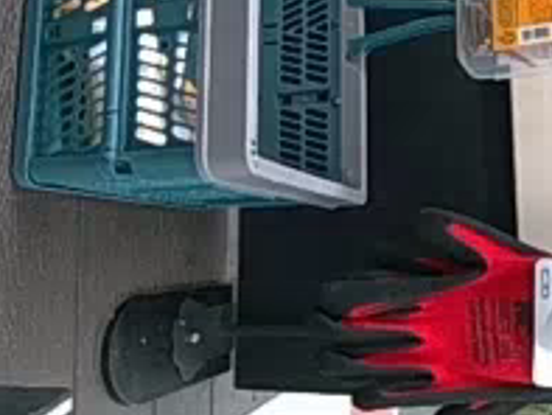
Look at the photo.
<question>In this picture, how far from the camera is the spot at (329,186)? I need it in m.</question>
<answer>roughly 0.412 metres</answer>
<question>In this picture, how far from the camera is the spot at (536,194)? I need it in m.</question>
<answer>roughly 0.449 metres</answer>
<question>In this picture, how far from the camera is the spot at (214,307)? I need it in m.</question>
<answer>roughly 0.584 metres</answer>
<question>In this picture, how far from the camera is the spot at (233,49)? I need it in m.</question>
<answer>roughly 0.324 metres</answer>
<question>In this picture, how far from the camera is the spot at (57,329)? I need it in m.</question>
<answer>roughly 0.437 metres</answer>
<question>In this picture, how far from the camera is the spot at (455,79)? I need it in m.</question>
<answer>roughly 0.509 metres</answer>
